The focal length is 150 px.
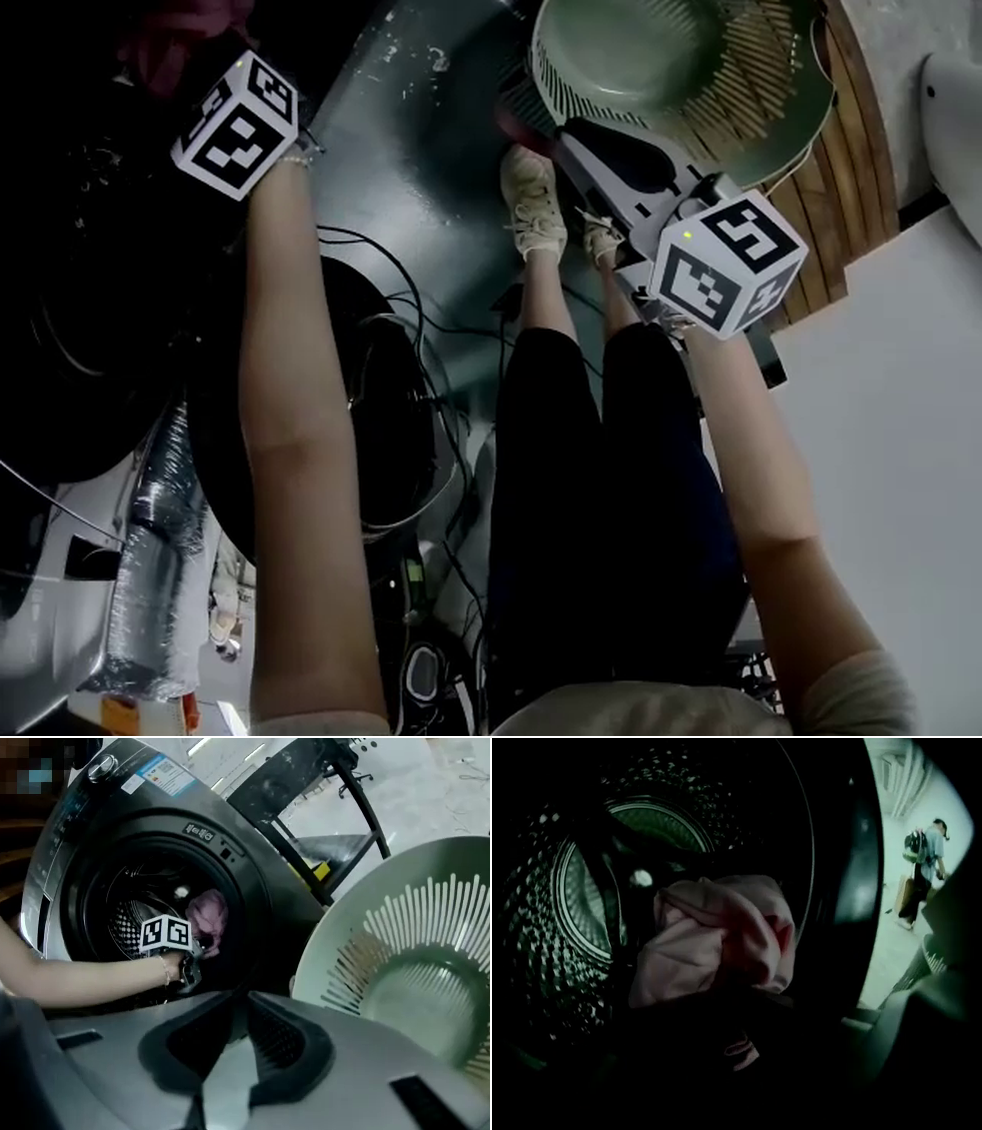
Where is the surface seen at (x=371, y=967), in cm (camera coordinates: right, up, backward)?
(26.4, -7.7, -26.3)

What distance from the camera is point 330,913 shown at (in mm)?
191

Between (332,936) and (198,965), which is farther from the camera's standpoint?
(198,965)

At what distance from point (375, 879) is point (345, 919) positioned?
0.254ft

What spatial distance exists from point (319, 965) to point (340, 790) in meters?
3.283

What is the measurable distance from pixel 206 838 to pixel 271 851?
0.141m

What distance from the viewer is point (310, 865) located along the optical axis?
0.652 metres

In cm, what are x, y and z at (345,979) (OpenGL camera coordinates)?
(17.9, -8.5, -24.1)

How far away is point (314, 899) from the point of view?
1.267 ft

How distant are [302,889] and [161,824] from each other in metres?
0.347

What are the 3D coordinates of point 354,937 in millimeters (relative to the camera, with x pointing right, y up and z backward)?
(186, -10, -226)

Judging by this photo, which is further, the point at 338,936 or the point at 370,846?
the point at 370,846

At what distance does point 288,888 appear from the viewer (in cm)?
34.2

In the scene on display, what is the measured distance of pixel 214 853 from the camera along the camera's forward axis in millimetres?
268

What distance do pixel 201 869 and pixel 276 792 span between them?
0.353 meters

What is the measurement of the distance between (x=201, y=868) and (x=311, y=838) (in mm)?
1010

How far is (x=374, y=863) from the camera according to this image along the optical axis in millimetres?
808

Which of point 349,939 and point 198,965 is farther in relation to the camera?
point 198,965

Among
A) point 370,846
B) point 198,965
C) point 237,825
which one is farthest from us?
point 370,846

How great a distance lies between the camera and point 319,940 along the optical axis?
0.194m

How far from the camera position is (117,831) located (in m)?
0.189

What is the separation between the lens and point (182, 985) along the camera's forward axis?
1.050 ft

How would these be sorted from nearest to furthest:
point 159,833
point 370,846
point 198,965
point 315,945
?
point 315,945, point 159,833, point 198,965, point 370,846
